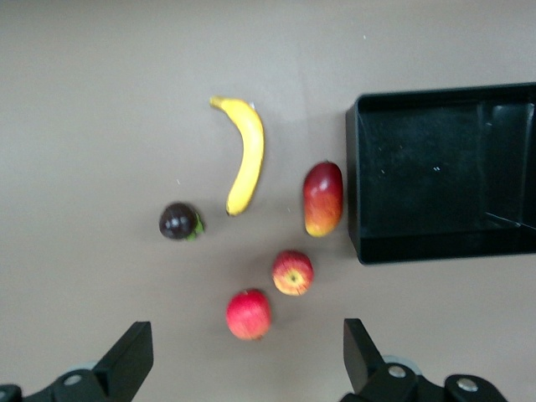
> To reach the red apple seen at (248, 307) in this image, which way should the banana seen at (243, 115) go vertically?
Down.
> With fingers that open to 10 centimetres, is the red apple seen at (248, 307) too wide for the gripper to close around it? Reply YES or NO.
NO.
